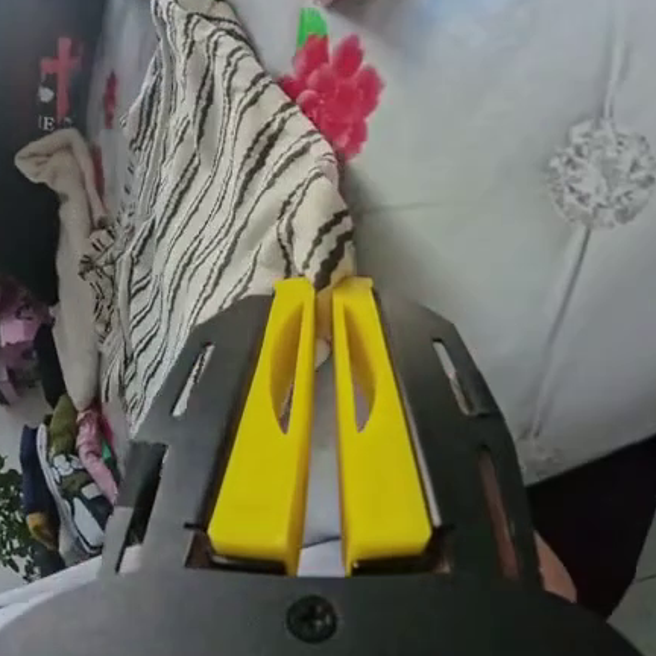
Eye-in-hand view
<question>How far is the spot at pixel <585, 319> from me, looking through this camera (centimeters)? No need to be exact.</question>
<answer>14 cm.</answer>
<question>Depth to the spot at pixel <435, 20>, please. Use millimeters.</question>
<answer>150 mm.</answer>
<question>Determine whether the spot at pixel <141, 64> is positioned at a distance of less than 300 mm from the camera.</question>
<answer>No.</answer>
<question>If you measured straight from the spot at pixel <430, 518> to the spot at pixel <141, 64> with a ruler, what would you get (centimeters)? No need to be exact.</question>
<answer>54 cm.</answer>
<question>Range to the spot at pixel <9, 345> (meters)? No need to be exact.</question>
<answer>1.27 m.</answer>
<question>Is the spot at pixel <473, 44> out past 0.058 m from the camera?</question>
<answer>Yes.</answer>
